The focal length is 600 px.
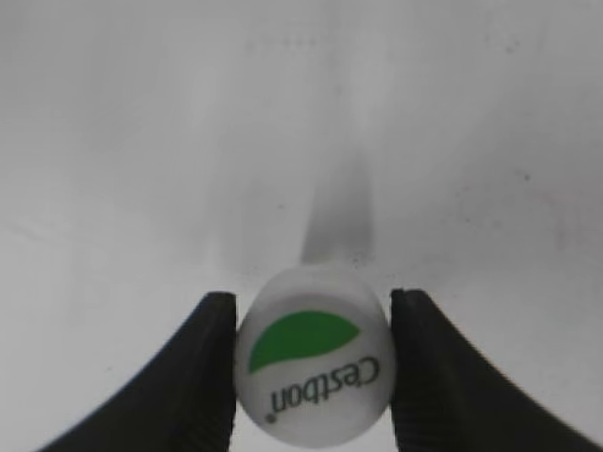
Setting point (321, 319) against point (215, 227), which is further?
point (215, 227)

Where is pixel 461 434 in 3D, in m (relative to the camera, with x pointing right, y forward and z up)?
(0.019, 0.072, -0.025)

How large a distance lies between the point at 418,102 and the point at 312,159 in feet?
0.083

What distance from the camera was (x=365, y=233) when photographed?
13.1 cm

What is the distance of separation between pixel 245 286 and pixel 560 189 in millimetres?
71

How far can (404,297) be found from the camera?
0.366 ft

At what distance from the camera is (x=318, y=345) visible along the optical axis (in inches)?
4.27

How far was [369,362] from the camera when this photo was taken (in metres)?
0.109

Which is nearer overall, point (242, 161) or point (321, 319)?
point (321, 319)

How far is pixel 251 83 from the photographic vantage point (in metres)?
0.125

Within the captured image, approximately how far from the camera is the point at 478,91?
122 millimetres

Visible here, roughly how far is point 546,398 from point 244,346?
0.074 metres

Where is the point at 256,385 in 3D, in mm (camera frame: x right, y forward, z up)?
(-8, 111, -29)

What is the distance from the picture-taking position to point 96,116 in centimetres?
12.9

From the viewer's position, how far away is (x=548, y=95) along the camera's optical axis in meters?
0.121

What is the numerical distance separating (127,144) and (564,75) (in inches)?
3.62

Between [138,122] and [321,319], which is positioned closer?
[321,319]

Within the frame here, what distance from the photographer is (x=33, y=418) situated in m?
0.147

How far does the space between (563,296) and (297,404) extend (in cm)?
6.4

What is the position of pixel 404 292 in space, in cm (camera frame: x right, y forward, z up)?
(2.0, 11.6, -1.3)
